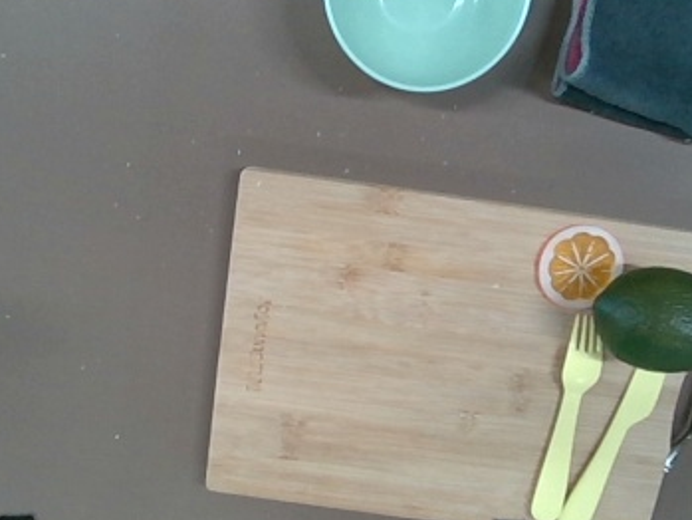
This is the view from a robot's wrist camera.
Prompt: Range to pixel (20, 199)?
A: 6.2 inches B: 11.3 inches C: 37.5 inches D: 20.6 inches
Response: D

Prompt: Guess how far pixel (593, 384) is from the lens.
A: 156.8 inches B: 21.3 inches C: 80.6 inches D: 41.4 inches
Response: B

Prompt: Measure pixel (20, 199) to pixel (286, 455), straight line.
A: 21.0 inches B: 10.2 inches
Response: B

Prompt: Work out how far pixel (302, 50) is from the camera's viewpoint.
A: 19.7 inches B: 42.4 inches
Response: A

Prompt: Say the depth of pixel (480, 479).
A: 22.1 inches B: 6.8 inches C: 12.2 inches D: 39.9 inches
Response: A

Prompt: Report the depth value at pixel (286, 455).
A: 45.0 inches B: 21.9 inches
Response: B

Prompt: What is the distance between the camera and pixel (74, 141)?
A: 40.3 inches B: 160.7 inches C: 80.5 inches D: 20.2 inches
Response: D

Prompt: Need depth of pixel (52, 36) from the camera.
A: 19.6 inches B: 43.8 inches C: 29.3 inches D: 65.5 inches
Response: A

